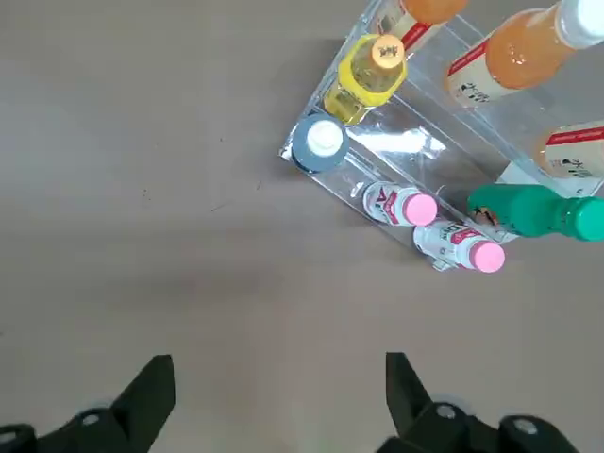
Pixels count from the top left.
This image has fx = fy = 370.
how far the point at x=247, y=126 from the point at x=354, y=411
Answer in cm. -> 56.2 centimeters or so.
Compute the norm of the vector from the point at x=416, y=319 to the point at x=489, y=338. Answer in cm. -> Roughly 14.8 centimeters in a straight line.
How much distance separates the camera from the point at x=305, y=355 (cm)? -> 67.5 centimeters or so.
Distance between the point at x=307, y=201 and the point at x=305, y=355 please
Answer in cm. -> Estimated: 28.4 centimeters.
